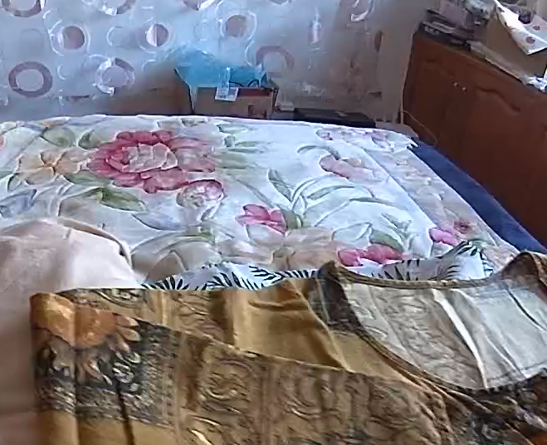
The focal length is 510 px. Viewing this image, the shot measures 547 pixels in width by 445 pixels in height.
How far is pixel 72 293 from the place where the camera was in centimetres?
19.3

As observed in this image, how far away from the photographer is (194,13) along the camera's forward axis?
1.774 meters

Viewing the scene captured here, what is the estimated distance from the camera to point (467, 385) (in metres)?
0.249

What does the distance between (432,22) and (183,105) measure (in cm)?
110.8

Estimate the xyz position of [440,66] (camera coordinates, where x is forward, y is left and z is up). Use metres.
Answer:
(1.973, -0.693, 0.659)

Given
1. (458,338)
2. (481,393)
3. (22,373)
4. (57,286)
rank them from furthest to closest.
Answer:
(458,338) → (481,393) → (57,286) → (22,373)

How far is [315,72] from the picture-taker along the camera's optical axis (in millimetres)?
2010

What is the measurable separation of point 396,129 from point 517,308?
1.913 metres

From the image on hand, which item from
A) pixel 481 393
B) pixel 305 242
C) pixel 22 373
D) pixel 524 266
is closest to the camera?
pixel 22 373

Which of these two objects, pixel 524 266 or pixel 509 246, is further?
pixel 509 246

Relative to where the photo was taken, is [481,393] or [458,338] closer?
[481,393]

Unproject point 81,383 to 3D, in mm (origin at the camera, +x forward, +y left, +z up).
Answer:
(163, 66, -55)

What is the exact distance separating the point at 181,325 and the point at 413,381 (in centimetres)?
12.0

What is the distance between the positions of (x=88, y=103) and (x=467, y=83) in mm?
1410

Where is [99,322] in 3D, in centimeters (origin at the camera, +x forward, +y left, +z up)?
(18.5, 6.6, -3.7)

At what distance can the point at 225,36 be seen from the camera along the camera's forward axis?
6.067 feet

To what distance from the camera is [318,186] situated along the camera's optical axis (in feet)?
3.622

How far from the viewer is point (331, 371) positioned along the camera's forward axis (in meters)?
0.223

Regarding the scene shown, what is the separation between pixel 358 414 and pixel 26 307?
0.489ft

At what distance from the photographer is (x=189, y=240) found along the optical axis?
0.831 m

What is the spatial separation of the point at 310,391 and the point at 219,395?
4.2 cm

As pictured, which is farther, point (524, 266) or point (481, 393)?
point (524, 266)

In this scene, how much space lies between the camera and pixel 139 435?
0.155m
